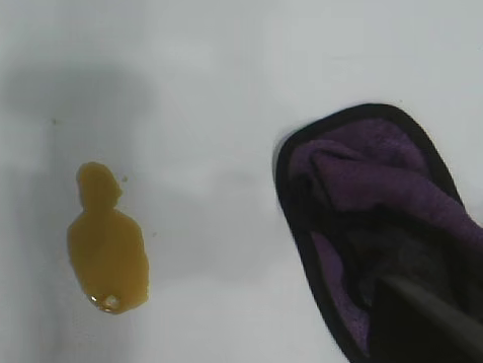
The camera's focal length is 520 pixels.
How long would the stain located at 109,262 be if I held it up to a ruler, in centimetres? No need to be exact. 9
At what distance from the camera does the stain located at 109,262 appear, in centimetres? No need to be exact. 29
